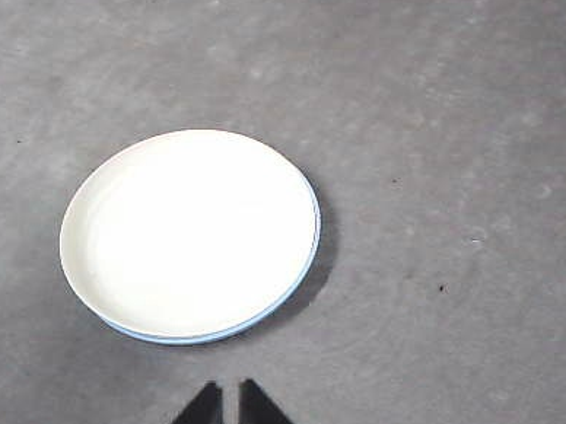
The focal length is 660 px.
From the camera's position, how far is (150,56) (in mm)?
696

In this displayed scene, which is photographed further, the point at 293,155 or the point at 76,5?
the point at 76,5

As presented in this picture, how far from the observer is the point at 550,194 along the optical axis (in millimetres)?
521

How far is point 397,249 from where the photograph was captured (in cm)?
50.7

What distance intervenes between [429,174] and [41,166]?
1.167ft

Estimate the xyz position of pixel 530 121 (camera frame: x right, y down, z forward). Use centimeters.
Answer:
(20.3, -7.4, 57.0)

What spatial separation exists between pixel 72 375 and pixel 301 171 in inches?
9.94

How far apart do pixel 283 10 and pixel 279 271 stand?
33.6 centimetres

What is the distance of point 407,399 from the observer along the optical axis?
0.433 metres

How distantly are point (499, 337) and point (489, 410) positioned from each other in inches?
2.09

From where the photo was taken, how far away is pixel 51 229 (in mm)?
567

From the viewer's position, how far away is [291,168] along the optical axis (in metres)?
0.535

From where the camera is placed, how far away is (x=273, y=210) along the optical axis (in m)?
0.528

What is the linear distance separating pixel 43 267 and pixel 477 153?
0.373 m

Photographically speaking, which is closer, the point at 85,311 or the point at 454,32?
the point at 85,311

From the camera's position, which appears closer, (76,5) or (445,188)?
(445,188)

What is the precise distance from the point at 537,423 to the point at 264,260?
0.213 meters

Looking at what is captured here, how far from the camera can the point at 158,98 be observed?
2.145ft

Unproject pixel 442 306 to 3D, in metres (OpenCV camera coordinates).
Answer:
(0.112, 0.067, 0.472)

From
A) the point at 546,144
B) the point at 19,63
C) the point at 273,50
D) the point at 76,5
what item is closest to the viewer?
the point at 546,144

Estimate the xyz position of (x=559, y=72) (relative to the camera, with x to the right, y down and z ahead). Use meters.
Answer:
(0.237, -0.120, 0.600)

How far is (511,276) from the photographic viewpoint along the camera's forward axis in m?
0.482

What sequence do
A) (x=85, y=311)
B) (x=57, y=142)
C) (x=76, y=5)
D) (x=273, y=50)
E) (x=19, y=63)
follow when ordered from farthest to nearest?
(x=76, y=5), (x=19, y=63), (x=273, y=50), (x=57, y=142), (x=85, y=311)
